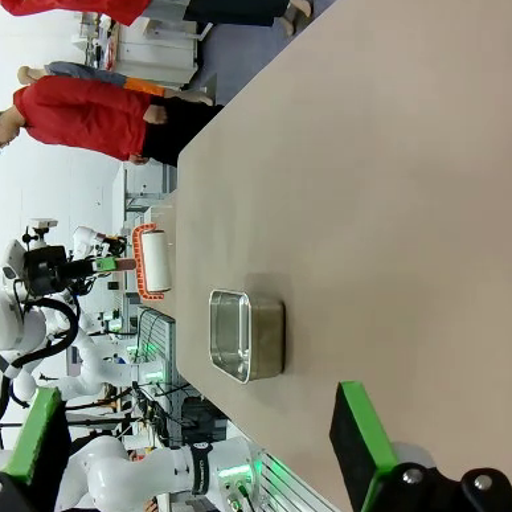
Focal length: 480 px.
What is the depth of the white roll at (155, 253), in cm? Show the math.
Actual span ≈ 10.5 cm
Opposite edges: (153, 230), (159, 291)
Span in pixels = √((159 − 153)² + (291 − 230)²) = 61 px
Distance = focal length × actual span / span in pixels = 480 × 10.5 / 61 = 82.6 cm
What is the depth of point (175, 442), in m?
2.13
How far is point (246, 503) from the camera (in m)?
1.04
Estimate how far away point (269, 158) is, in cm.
70.3
